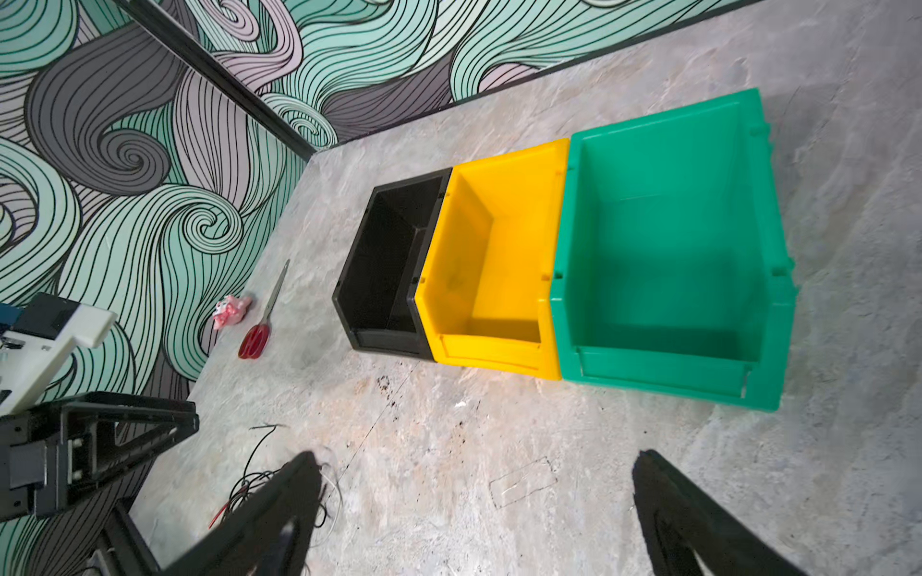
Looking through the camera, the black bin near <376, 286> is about thirty-nine centimetres away.
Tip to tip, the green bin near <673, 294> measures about eighteen centimetres.
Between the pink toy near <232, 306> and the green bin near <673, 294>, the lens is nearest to the green bin.
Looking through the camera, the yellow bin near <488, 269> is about thirty-five centimetres away.
